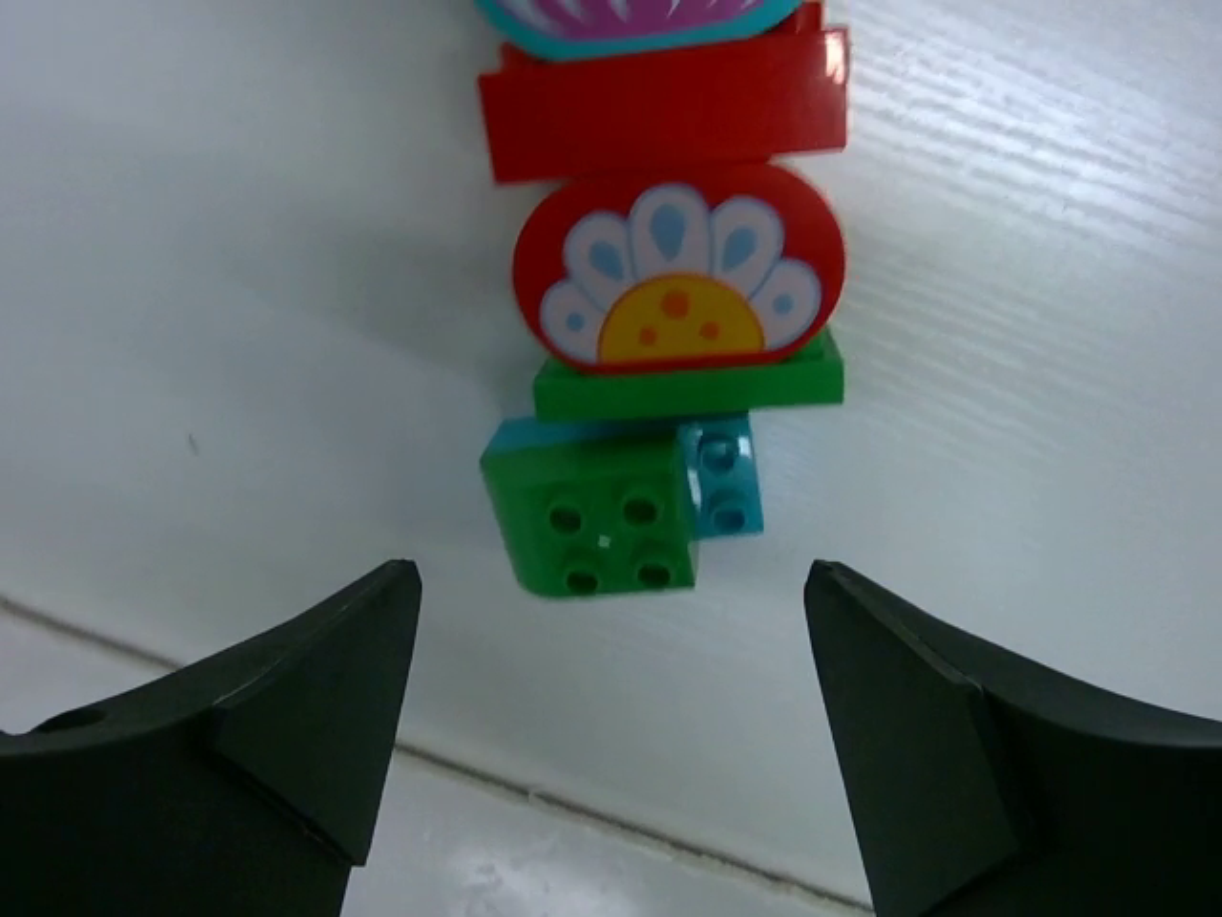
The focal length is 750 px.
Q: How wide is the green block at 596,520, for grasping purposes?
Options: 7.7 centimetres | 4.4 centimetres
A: 4.4 centimetres
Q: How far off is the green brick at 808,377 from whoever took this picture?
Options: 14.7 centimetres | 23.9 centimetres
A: 14.7 centimetres
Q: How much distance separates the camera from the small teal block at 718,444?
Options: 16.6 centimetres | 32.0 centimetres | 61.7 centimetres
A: 16.6 centimetres
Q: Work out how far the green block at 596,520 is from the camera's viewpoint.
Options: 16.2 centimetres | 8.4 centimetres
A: 16.2 centimetres
